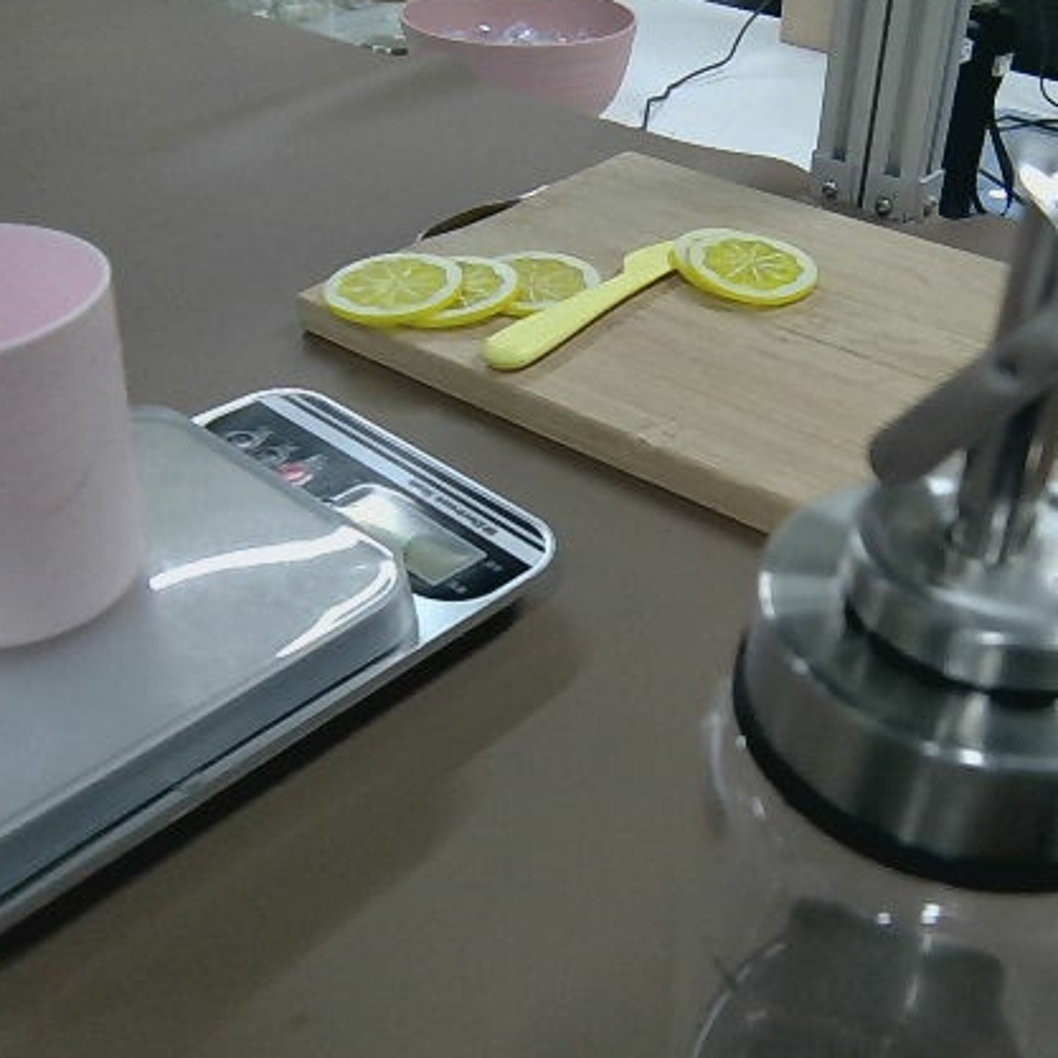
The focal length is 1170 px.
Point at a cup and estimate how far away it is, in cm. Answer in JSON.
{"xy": [11, 463], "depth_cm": 25.4}
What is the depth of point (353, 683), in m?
0.312
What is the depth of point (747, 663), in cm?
13.0
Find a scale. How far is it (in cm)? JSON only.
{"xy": [326, 554], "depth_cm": 32.9}
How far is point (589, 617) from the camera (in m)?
0.370
